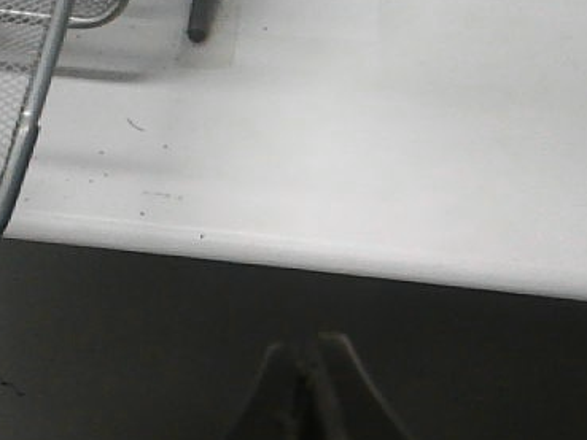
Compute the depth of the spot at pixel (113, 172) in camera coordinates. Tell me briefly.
38.8 cm.

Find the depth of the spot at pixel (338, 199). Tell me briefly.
The spot at pixel (338, 199) sits about 37.7 cm away.

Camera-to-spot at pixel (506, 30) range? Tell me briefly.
It's roughly 40.8 cm from the lens.

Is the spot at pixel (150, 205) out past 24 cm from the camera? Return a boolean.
True

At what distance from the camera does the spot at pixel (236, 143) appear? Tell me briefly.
Estimated at 39.1 cm.

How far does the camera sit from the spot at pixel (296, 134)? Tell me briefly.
I'd say 39.1 cm.

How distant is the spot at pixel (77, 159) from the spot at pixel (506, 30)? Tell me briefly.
Looks like 23.1 cm.

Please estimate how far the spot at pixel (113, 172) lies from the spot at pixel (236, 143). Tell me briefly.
~6.2 cm

